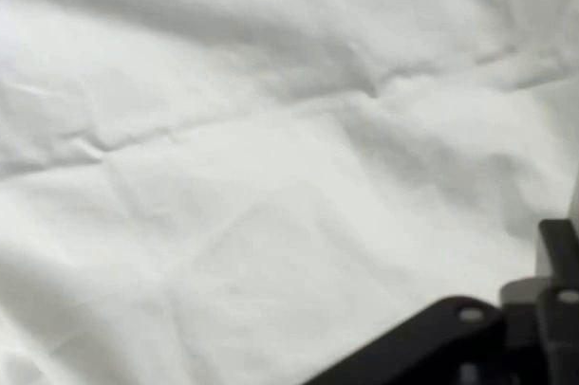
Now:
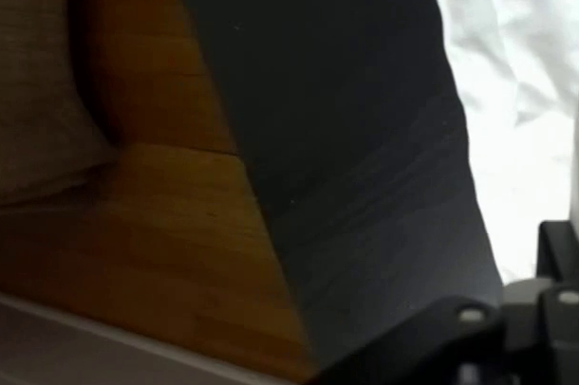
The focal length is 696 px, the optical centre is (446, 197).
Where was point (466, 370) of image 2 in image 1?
on the gripper
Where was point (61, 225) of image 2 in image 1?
out of view
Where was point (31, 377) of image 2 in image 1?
out of view
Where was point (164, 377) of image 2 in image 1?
out of view
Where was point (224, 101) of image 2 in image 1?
out of view
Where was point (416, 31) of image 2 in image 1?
out of view
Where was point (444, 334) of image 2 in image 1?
on the gripper
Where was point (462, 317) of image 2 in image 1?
on the gripper
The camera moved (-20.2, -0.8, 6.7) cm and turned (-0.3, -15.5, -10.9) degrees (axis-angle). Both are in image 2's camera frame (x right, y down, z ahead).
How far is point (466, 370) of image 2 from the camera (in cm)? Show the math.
Same point in image 1: it moves with the camera, so can't triangulate
Depth by eye ≈ 11.5 cm
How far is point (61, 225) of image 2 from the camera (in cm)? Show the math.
Same point in image 1: out of view, so can't triangulate
Depth by eye ≈ 117.5 cm
